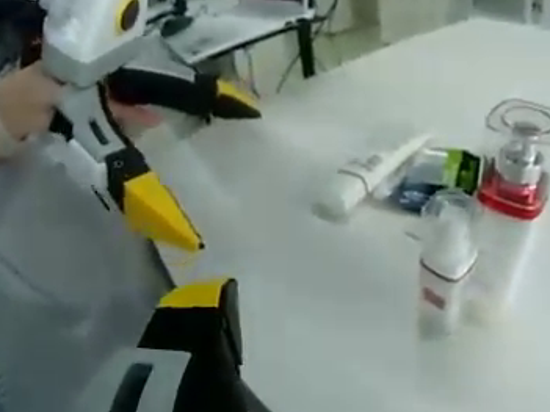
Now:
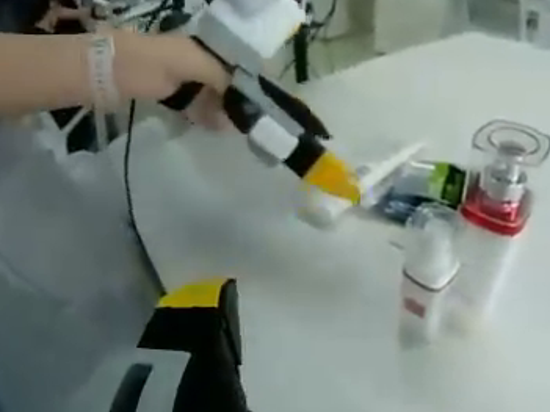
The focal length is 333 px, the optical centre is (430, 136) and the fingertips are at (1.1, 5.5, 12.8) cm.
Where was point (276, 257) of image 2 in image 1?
[290, 253]
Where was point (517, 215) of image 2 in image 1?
[535, 198]
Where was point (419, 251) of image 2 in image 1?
[435, 240]
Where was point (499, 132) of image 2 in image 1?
[512, 111]
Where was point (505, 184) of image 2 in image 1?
[521, 165]
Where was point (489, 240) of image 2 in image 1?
[508, 225]
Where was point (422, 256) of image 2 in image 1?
[439, 245]
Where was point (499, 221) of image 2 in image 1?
[516, 205]
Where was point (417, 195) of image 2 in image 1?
[431, 183]
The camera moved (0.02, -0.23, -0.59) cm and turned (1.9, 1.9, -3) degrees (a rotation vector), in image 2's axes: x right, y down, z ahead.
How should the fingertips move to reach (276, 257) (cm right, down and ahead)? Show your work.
Match in image 1: (290, 253)
Lens distortion: too large to triangulate
Estimated depth ≈ 27.4 cm
Right of the camera ≈ -14.5 cm
Down from the camera ≈ 11.4 cm
From the fingertips = (right, down, depth) − fingertips = (-14.5, 11.4, 27.4) − (1.1, 5.5, 12.8) = (-15.6, 5.9, 14.6) cm
Between the fingers? no
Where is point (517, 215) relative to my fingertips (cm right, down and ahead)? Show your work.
Match in image 1: (535, 198)
Lens distortion: small
Corrected for the turn = (535, 198) rotated by (-1.9, -1.9, 3) degrees = (520, 214)
Shift in x = 520 − 517 = 3 px, too small to triangulate
Estimated depth ≈ 17.1 cm
Right of the camera ≈ 4.7 cm
Down from the camera ≈ 4.3 cm
From the fingertips = (right, down, depth) − fingertips = (4.7, 4.3, 17.1) − (1.1, 5.5, 12.8) = (3.6, -1.2, 4.3) cm
Between the fingers? no
